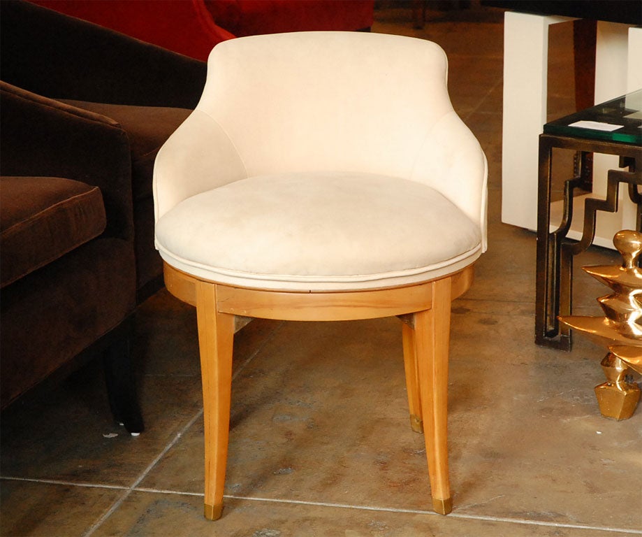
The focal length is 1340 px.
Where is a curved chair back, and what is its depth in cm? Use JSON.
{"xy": [325, 118], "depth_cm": 224.9}
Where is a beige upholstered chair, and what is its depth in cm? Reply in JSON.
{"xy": [321, 210], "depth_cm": 195.0}
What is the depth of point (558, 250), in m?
2.568
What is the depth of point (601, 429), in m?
2.309
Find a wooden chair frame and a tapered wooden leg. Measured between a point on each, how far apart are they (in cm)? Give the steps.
Wooden chair frame: pixel (327, 307), depth ~ 191.9 cm
Tapered wooden leg: pixel (214, 391), depth ~ 202.6 cm
Offset across the image ~ 21.5 cm
Depth offset = 202.6 - 191.9 = 10.7 cm
Straight-line distance = sqrt(offset across the image**2 + depth offset**2) = sqrt(21.5**2 + 10.7**2) = 24.0 cm
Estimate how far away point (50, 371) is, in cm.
207.5
